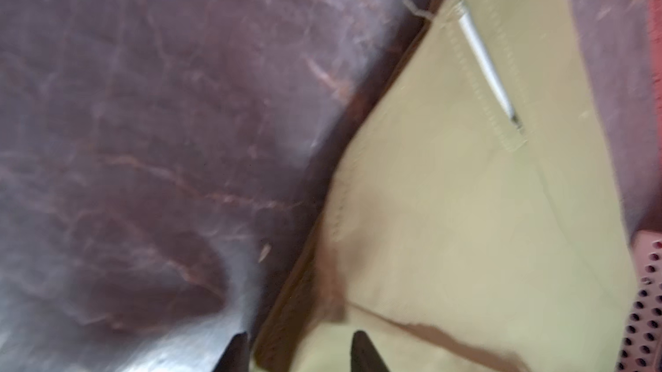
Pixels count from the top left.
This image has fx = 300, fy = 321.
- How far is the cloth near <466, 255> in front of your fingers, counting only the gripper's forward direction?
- 5.6 cm
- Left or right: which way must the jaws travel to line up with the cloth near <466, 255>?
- right
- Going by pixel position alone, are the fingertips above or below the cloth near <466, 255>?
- below
